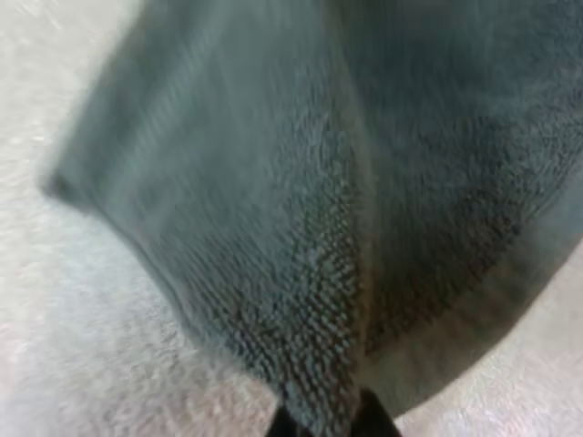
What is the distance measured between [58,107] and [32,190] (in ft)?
0.119

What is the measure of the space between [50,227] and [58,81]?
61mm

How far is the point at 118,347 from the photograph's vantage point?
23.1 cm

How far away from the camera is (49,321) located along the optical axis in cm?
23.3

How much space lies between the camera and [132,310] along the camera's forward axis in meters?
0.232

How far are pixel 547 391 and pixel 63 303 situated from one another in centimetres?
23.6

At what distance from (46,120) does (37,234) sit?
48 mm

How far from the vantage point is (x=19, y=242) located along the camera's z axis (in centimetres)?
23.4

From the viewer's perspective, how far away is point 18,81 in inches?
8.97

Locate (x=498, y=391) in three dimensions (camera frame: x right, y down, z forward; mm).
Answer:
(100, 83, 284)

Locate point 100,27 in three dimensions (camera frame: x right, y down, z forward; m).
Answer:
(-0.083, -0.083, 0.233)

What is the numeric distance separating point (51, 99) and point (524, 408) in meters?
0.265

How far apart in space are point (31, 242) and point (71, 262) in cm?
1.9

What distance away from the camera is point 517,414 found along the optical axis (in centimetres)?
28.4

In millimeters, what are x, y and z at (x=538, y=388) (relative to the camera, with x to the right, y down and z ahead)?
(121, 82, 284)

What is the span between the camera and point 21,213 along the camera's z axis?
0.768ft

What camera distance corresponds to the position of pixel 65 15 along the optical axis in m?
0.231

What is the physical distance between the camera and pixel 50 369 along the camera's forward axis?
0.757ft
